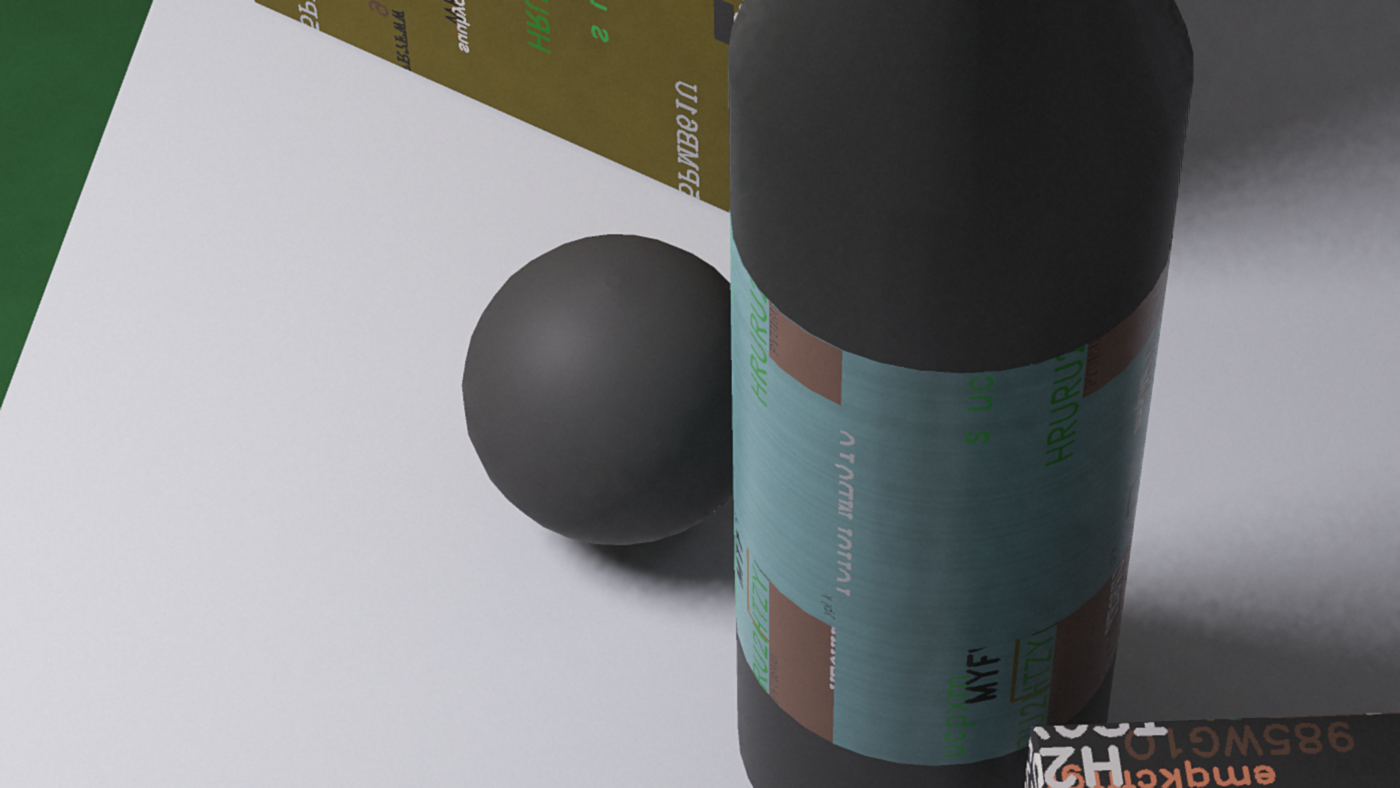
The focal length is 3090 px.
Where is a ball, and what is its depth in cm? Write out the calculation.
Position in the image: (606, 389)
Opposite edges: (595, 236), (599, 543)
Size in the image = √((599 - 595)² + (543 - 236)²) = 307 px
Real size ≈ 6.5 cm
Depth = focal length · real size / size in the image = 3090 · 6.5 / 307 = 65.4 cm
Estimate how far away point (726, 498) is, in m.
0.66
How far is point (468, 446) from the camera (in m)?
0.70
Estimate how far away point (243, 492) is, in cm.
68.9
